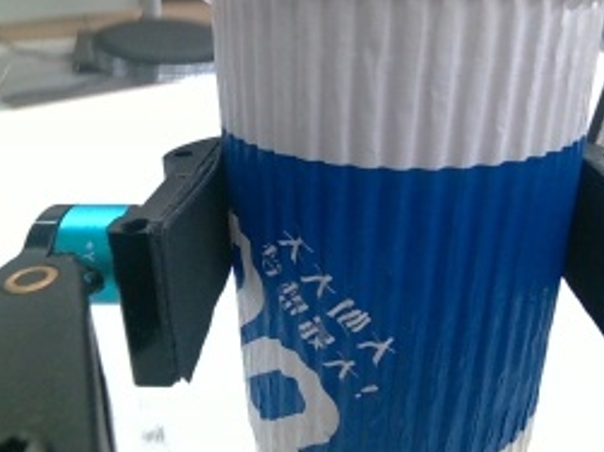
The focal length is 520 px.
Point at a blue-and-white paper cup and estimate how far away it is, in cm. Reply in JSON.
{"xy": [405, 51], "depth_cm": 6.1}
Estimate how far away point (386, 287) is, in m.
0.072
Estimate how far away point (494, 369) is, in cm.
8.0
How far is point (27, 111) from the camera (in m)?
0.307
